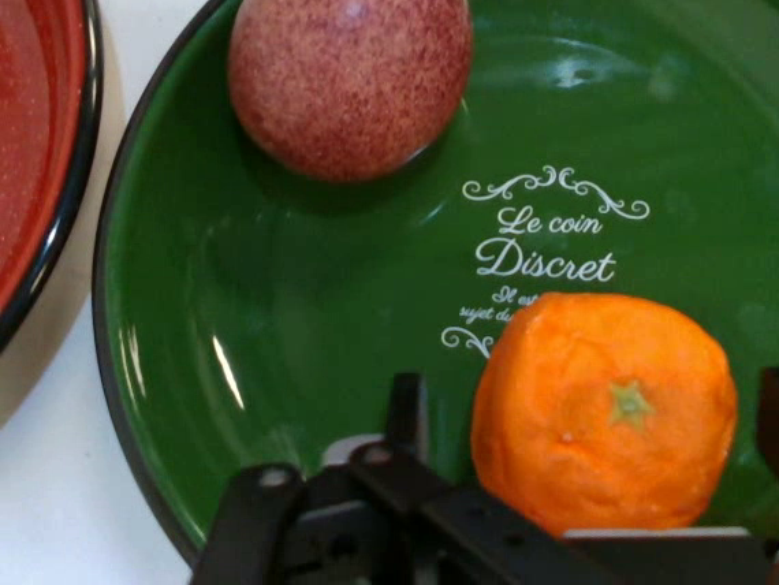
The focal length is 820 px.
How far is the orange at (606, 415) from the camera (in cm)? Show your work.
Physical size ≈ 6.0 cm
Endpoints: (472, 412), (736, 418)
Size in the image = √((736 - 472)² + (418 - 412)²) = 264 px
Depth = focal length × physical size / size in the image = 820 × 6.0 / 264 = 18.6 cm
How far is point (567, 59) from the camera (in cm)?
25.0
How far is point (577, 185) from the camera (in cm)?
24.1
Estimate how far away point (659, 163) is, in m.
0.241
